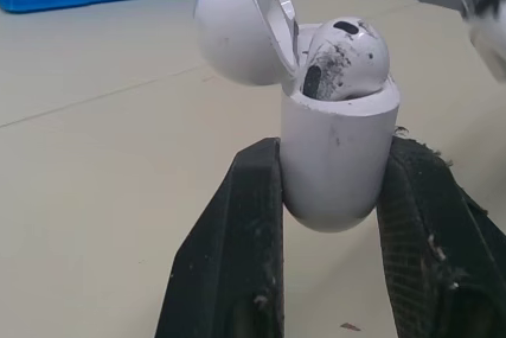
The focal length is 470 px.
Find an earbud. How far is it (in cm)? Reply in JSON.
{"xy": [350, 57], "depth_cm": 7.4}
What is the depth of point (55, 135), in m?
0.273
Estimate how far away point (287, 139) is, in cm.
7.9
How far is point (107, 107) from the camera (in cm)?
31.1
